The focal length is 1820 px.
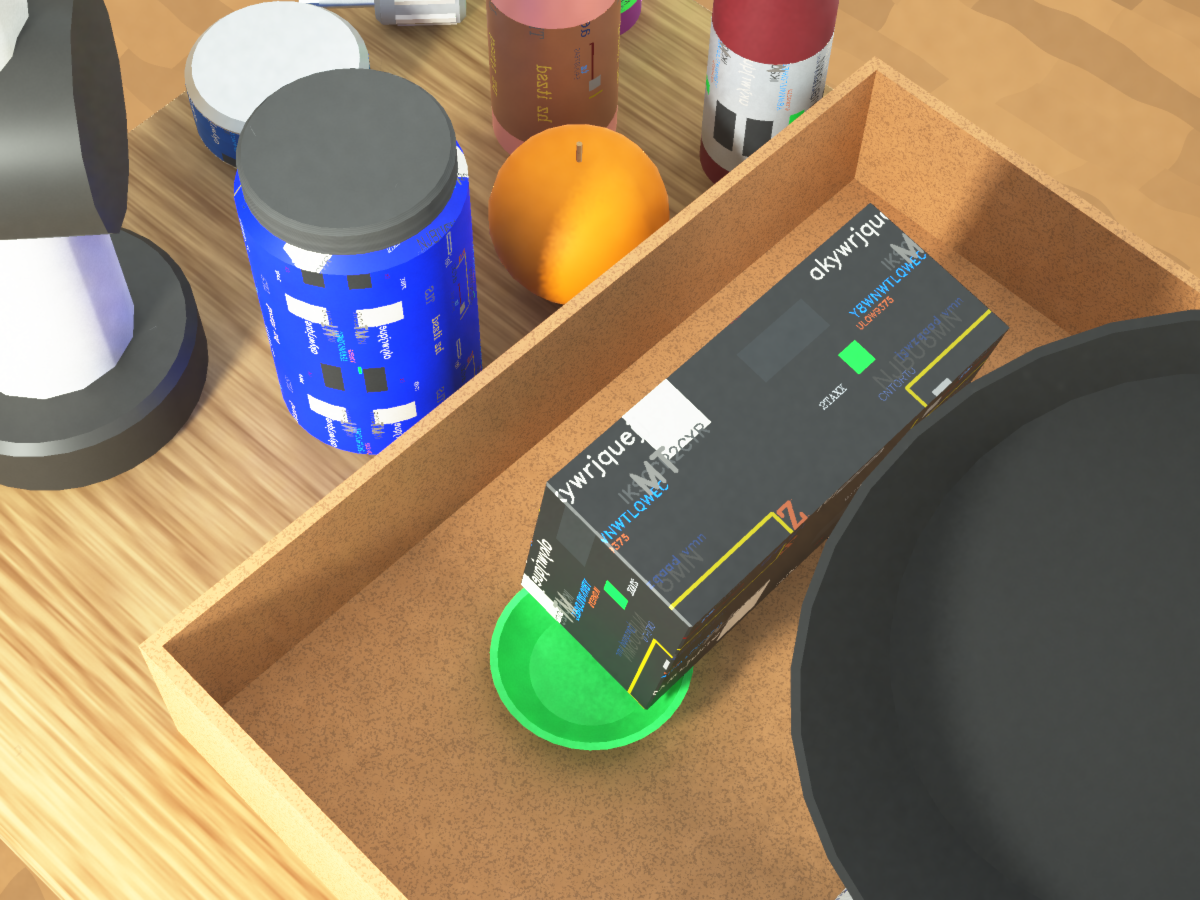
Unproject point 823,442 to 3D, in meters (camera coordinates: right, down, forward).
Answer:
(0.077, -0.003, 0.629)

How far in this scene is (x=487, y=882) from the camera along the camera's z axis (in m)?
0.67

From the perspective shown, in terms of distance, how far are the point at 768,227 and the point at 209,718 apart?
337 mm

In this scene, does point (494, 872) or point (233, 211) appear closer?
point (494, 872)

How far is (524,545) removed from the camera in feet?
2.43

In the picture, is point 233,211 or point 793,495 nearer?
point 793,495

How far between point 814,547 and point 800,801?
0.324 feet

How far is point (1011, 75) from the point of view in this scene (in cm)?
209.3

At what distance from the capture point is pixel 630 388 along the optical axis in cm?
78.3

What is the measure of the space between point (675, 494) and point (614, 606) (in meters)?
0.05

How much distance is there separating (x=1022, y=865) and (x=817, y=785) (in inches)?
3.31

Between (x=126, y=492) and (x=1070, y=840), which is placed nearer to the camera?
(x=1070, y=840)

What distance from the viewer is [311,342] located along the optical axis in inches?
27.45

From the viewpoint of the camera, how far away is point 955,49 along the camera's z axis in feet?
6.93

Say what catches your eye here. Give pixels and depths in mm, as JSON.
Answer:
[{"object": "box", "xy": [751, 452], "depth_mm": 624}]

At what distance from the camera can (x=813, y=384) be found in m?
0.64

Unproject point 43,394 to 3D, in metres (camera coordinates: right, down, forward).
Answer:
(-0.225, -0.022, 0.735)

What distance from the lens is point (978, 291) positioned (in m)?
0.81
